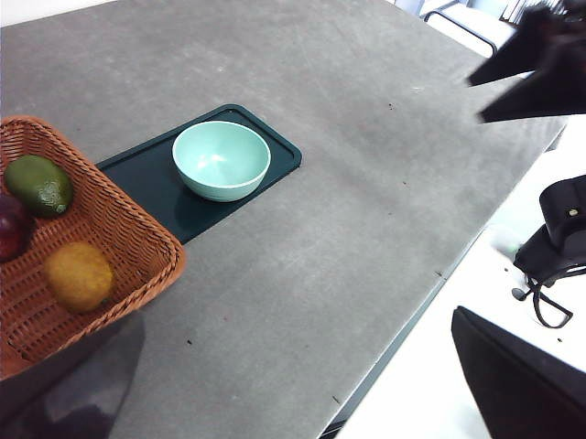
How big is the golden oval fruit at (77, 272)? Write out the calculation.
True size: about 6.7 cm
Edge pixels: (60, 247), (99, 306)
Size in the image = sqrt((99 - 60)^2 + (306 - 247)^2) = 71 px
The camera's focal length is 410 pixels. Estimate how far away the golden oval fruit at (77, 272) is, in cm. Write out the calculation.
Depth = focal length * true size / size in the image = 410 * 6.7 / 71 = 38.7 cm
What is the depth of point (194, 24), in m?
0.807
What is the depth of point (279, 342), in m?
0.441
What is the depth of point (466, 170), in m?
0.687
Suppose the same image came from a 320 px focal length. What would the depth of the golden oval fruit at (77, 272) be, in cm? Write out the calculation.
Depth = focal length * true size / size in the image = 320 * 6.7 / 71 = 30.2 cm
